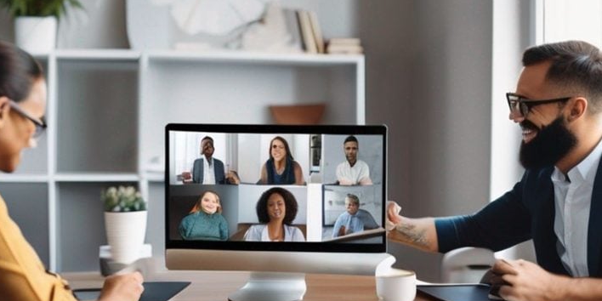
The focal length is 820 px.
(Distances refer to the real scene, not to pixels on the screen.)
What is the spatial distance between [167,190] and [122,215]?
3.72 ft

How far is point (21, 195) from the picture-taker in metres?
3.49

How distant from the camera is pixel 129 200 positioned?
3120 mm

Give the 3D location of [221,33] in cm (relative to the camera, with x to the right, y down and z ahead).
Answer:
(-36, -53, 367)

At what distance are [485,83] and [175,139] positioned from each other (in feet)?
5.20

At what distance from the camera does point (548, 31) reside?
312cm

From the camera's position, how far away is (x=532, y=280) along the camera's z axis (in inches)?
71.8

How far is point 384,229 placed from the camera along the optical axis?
194 cm

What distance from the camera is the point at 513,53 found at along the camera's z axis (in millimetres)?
3137

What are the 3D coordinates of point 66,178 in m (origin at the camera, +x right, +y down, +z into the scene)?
(-0.96, 0.12, 3.31)

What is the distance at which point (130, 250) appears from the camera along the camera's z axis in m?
3.06

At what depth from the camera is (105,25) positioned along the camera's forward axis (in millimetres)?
3628

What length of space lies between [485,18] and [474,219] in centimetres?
103

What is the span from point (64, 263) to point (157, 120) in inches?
30.3

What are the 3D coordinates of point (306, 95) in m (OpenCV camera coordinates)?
(0.03, -0.25, 3.78)

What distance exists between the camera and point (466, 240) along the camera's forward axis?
250cm

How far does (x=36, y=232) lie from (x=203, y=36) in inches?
44.7

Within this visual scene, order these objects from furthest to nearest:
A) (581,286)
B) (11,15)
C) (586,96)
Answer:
(11,15) > (586,96) > (581,286)

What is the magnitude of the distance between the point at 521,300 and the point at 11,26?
2625 millimetres

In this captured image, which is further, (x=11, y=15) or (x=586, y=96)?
(x=11, y=15)

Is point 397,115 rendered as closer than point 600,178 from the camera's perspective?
No

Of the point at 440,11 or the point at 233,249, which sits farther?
the point at 440,11

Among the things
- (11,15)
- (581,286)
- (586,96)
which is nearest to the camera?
(581,286)
